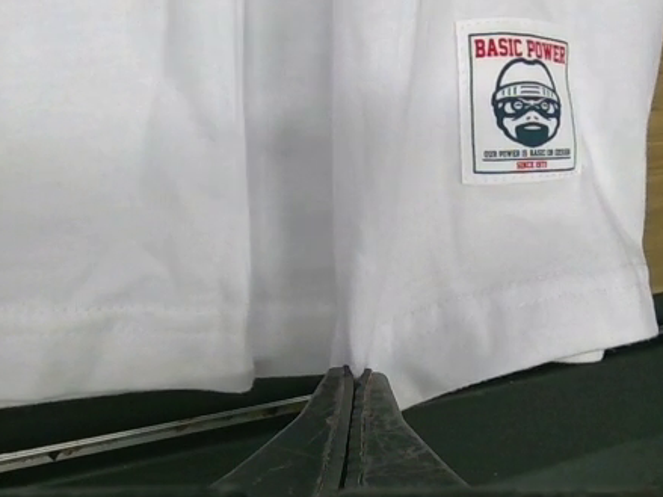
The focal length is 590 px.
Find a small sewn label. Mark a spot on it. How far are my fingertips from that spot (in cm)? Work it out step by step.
Where the fingertips would meet: at (358, 384), depth ≈ 14.9 cm
Small sewn label: at (514, 61), depth ≈ 16.0 cm
Forward = object depth - fingertip depth = 16.0 - 14.9 = 1.1 cm
Right of the fingertips ≈ 4.2 cm
Down from the fingertips ≈ -8.6 cm
Total distance = sqrt(forward^2 + right^2 + down^2) = sqrt(1.1^2 + 4.2^2 + (-8.6)^2) = 9.6 cm
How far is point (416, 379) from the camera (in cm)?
17.4
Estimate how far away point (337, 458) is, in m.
0.089
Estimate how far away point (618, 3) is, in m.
0.167
